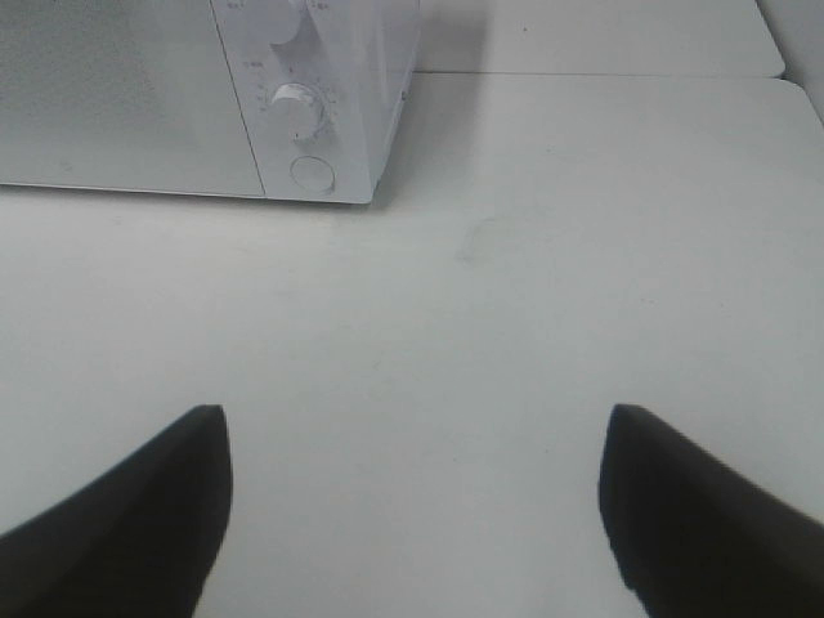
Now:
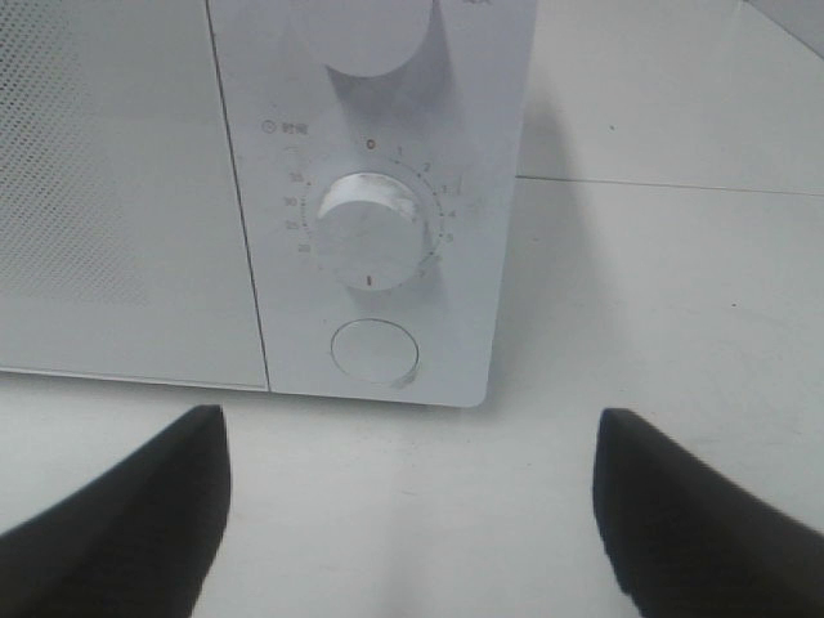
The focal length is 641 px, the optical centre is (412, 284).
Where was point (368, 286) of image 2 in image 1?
[297, 138]
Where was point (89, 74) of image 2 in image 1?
[166, 42]
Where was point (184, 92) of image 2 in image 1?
[207, 48]
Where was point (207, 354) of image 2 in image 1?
[232, 178]
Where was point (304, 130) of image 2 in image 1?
[261, 65]
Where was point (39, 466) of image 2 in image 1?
[157, 233]
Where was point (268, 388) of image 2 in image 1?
[265, 196]
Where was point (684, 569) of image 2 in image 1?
on the gripper
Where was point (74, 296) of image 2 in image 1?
[166, 148]
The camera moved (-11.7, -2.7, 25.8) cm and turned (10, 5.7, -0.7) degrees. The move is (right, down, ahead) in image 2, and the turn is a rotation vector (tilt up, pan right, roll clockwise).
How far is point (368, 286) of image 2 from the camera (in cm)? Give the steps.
Match in image 1: (297, 138)
Lens distortion: small
With the camera's turn undone = (297, 138) rotated by (-10, -5.7, 0.7) degrees = (234, 249)
Parallax in x = 234 - 368 = -134 px
Pixels from centre = 234 - 412 = -178 px
Depth = (focal length * move right - pixels from centre * move ahead) / parallax = (641 * (-11.7) - (-178) * 25.8) / (-134) = (-7499.7 - (-4592.4)) / (-134) = -2907.3 / (-134) = 21.7 cm
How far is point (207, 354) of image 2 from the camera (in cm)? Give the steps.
Match in image 1: (232, 178)
Lens distortion: small
With the camera's turn undone = (232, 178) rotated by (-10, -5.7, 0.7) degrees = (165, 287)
Parallax in y = 287 - 354 = -67 px
Pixels from centre = 287 - 284 = 3 px
Depth = (focal length * move down - pixels from centre * move ahead) / parallax = (641 * (-2.7) - 3 * 25.8) / (-67) = (-1730.7 - 77.4) / (-67) = -1808.1 / (-67) = 27.0 cm
